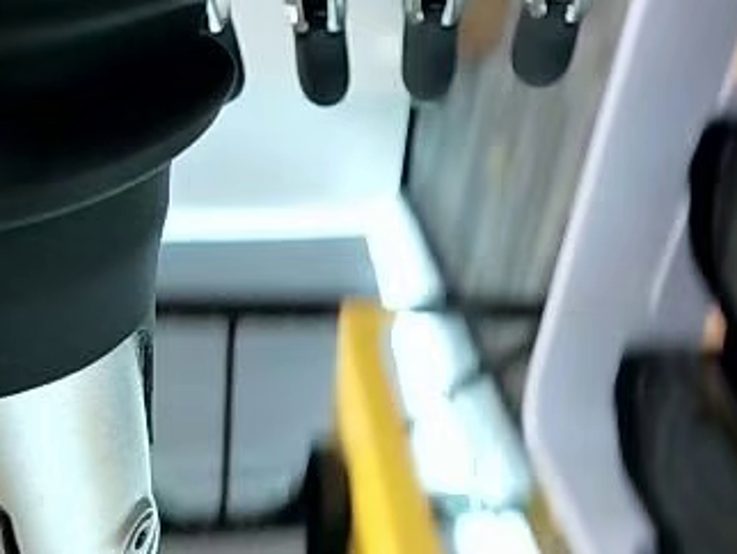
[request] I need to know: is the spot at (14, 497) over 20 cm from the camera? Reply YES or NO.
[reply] NO.
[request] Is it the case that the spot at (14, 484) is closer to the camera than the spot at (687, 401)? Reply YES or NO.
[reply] YES.
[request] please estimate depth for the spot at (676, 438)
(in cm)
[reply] Depth: 51.8 cm.
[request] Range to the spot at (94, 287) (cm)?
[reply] Roughly 7.1 cm from the viewpoint.
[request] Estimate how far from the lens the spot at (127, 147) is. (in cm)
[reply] Its depth is about 6.1 cm.
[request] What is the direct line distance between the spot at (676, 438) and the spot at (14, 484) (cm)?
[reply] roughly 51.8 cm
